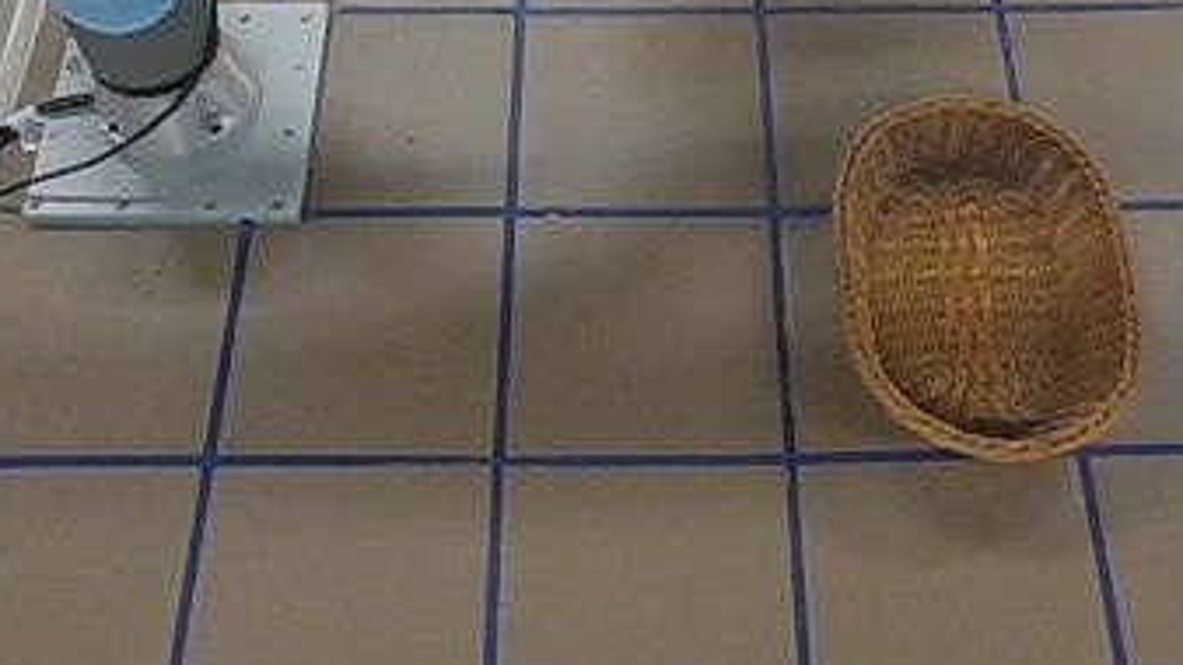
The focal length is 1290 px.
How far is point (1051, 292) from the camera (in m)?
1.118
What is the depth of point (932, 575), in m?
1.010
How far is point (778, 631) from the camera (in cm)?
99.3
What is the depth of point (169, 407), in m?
1.088
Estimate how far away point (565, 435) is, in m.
1.075
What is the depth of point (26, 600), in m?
1.007
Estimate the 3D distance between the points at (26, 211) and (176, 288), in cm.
16.8
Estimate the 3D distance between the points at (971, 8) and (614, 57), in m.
0.364
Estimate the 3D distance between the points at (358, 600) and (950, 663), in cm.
45.7
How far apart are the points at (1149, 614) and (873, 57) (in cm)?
57.1
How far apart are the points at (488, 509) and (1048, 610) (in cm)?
44.5
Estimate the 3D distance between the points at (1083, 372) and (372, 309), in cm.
60.4
